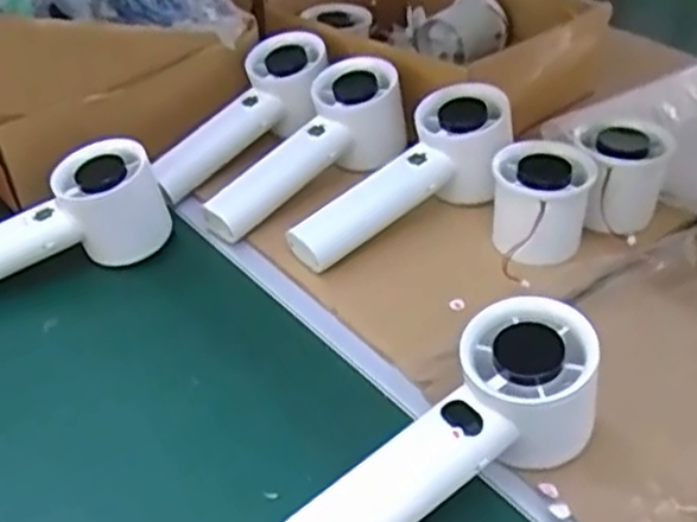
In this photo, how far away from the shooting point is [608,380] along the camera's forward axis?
39.1 cm

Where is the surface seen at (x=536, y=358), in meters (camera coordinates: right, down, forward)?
(0.080, 0.042, 0.356)

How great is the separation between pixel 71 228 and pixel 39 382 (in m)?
0.091

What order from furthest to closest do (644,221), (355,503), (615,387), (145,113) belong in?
(145,113) > (644,221) > (615,387) > (355,503)

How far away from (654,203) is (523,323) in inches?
7.31

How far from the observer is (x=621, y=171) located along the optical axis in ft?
1.566

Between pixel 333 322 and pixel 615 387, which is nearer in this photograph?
pixel 615 387

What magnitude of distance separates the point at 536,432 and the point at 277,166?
0.254 metres

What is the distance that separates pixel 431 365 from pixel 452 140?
145mm

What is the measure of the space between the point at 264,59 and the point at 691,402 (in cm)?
36.1

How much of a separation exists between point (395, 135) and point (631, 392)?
0.230m

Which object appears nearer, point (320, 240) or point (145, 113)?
point (320, 240)

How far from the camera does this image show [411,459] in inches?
13.56

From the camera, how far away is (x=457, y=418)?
0.352 metres

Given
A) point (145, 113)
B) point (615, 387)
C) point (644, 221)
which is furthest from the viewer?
point (145, 113)

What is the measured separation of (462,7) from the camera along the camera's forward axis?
651mm

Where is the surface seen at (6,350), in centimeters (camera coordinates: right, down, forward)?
(-19.3, 5.1, 46.6)

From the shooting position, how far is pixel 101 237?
0.485m

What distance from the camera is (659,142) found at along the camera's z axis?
48.8 centimetres

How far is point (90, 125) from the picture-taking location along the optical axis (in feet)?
1.785

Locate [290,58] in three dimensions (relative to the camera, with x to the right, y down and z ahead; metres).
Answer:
(-0.041, -0.143, 0.587)

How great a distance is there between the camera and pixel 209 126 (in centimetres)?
57.3

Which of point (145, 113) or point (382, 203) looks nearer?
point (382, 203)
